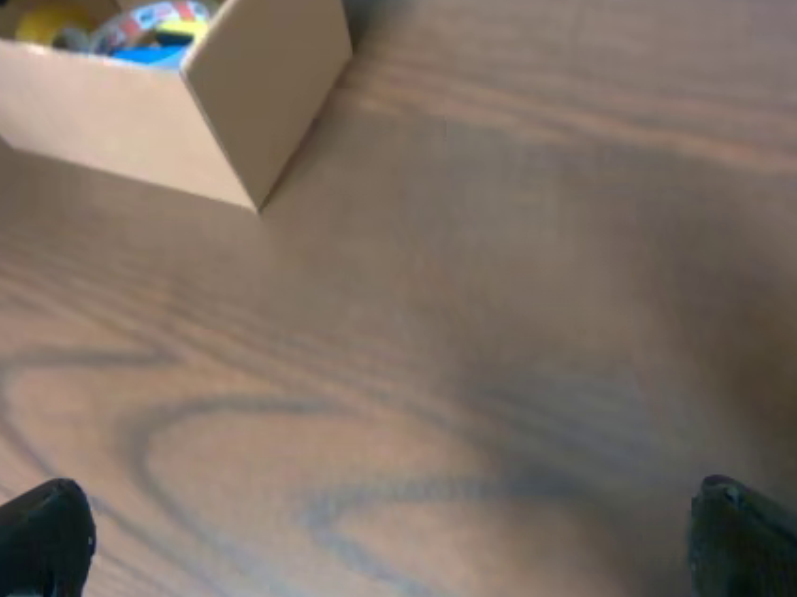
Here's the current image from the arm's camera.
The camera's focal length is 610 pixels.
in the cam frame, jaws up or down toward the tape roll seen at (129,32) up
Along the line the hand is pointing, how far ahead of the fingertips does the box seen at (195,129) lie in inches? Number only. 8.8
From the wrist cam's point of view, where is the box relative to the gripper's aim, horizontally and vertically in inches? Number only. Count right and up as positive. (-3.6, +1.1)
Looking at this frame, should the TCP go left to align with the tape roll seen at (129,32)? Answer yes or no. Yes
Given the gripper's current pointing direction, how far ahead of the fingertips is the tape roll seen at (129,32) in inches? Number only. 14.2
